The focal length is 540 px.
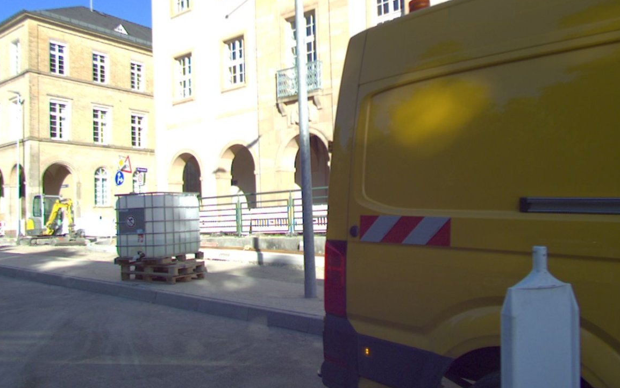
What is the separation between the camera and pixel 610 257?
2139mm

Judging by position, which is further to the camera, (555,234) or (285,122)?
(285,122)

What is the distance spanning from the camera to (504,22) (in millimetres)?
2530

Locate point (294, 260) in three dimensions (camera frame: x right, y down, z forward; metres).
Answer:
(-0.38, 1.56, 12.98)

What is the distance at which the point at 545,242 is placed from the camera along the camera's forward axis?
7.58 ft

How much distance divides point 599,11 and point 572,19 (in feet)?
0.33

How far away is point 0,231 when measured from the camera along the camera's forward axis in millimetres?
35566

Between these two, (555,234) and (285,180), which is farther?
(285,180)

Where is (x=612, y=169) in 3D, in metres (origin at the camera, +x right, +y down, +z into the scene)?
(1.23, -0.10, 2.19)

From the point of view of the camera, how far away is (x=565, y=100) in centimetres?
231

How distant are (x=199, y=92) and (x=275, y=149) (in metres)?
5.39

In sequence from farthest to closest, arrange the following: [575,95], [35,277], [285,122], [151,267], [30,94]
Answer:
[30,94]
[285,122]
[35,277]
[151,267]
[575,95]

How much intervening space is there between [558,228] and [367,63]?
4.54 feet

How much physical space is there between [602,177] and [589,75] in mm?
421

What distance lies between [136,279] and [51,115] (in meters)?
29.2

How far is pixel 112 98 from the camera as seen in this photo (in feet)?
124

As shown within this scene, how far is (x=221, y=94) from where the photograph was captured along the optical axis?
75.1 feet

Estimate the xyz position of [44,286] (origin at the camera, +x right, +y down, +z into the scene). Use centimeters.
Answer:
(-493, 165, 990)

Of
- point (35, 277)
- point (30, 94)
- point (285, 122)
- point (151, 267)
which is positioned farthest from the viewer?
point (30, 94)

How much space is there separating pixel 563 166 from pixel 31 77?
3663 cm

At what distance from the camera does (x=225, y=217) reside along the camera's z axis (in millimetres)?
15720

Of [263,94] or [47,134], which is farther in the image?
[47,134]

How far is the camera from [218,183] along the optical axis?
22.9m
